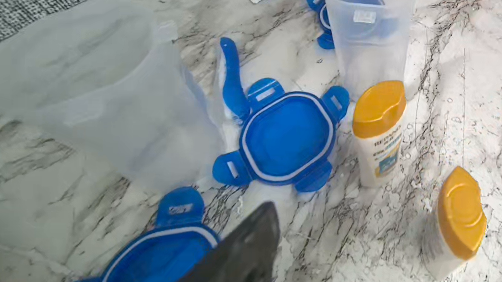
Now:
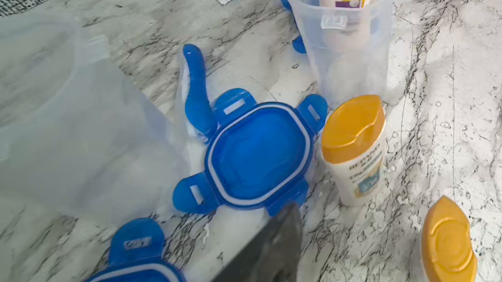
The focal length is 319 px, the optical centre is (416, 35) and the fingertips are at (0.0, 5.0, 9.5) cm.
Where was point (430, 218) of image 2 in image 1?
[446, 184]
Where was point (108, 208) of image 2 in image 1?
[159, 175]
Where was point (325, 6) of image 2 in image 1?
[356, 2]
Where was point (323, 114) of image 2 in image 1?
[345, 104]
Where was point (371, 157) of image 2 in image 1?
[393, 137]
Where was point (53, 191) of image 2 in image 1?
[120, 152]
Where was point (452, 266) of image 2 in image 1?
[465, 222]
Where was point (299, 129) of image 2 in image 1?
[323, 117]
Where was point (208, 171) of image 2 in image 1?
[243, 149]
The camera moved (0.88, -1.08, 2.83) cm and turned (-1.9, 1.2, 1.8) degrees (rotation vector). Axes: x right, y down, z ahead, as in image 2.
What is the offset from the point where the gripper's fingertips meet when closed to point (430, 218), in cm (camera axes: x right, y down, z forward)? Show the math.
Match in image 1: (446, 184)
Lens distortion: small
Corrected for the turn = (446, 184) rotated by (1.9, -1.2, -1.8) degrees = (443, 170)
Disparity in y = 170 - 218 = -48 px
Pixels from centre = 170 - 35 = 135 px
Depth = (focal length · move down - pixels from centre · move ahead) / disparity = (319 · (-1.08) - 135 · 2.83) / (-48) = (-344.52 - 382.05) / (-48) = -726.57 / (-48) = 15.1 cm
Right of the camera ≈ 0.6 cm
Down from the camera ≈ 8.1 cm
Offset = (right, down, depth) - fingertips = (0.6, 8.1, 15.1) - (0.0, 5.0, 9.5) = (0.6, 3.1, 5.6) cm
Between the fingers? no
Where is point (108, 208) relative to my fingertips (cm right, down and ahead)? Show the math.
Match in image 1: (159, 175)
Lens distortion: small
Corrected for the turn = (159, 175) rotated by (1.9, -1.2, -1.8) degrees = (156, 173)
Disparity in x = 156 - 108 = 48 px
Pixels from centre = 156 - 416 = -260 px
Depth = (focal length · move right - pixels from centre · move ahead) / disparity = (319 · 0.88 - (-260) · 2.83) / 48 = (280.72 - (-735.8)) / 48 = 1016.52 / 48 = 21.2 cm
Right of the camera ≈ -20.6 cm
Down from the camera ≈ 10.8 cm
Offset = (right, down, depth) - fingertips = (-20.6, 10.8, 21.2) - (0.0, 5.0, 9.5) = (-20.6, 5.8, 11.7) cm
Between the fingers? no
